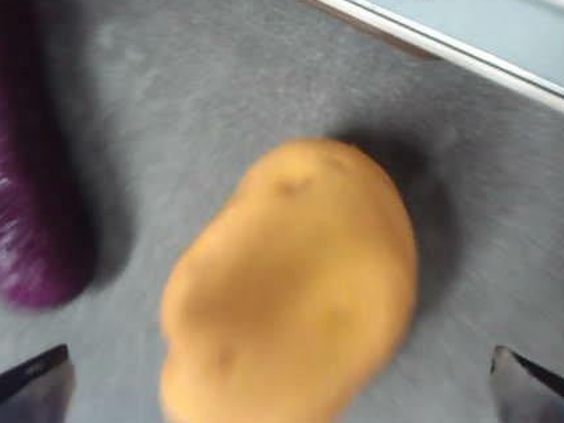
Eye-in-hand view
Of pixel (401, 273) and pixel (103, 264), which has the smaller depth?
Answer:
pixel (401, 273)
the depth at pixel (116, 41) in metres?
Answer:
0.228
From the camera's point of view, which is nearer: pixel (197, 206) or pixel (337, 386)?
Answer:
pixel (337, 386)
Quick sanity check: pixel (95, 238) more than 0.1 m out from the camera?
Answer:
yes
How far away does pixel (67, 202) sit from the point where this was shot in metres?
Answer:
0.207
